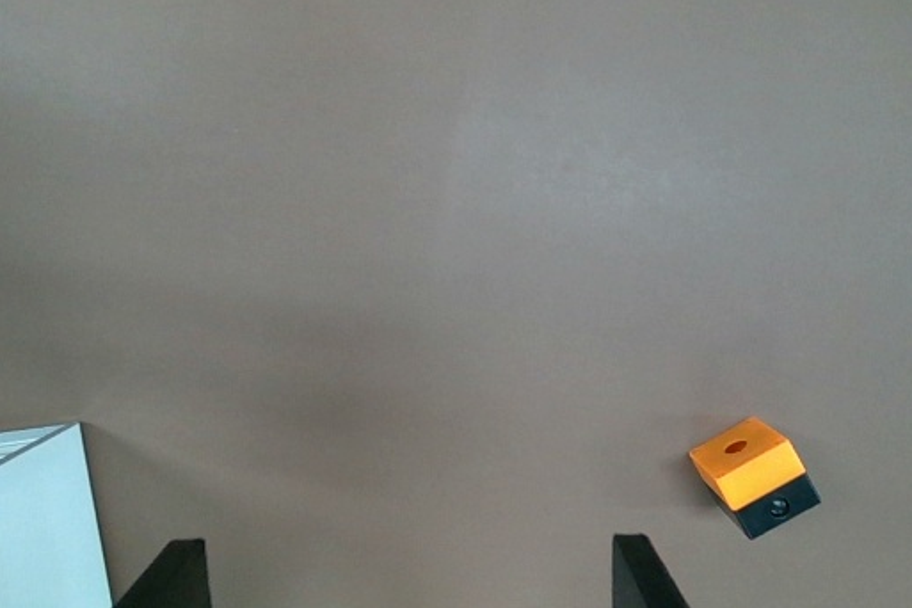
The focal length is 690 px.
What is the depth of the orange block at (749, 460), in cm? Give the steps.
Real size ≈ 7.7 cm
Edges: (709, 483), (788, 439)
Size in the image = √((788 - 709)² + (483 - 439)²) = 90 px
Distance = focal length · real size / size in the image = 690 · 7.7 / 90 = 59.0 cm
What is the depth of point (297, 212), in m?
0.64
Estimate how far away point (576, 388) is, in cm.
65.5
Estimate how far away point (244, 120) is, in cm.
62.7
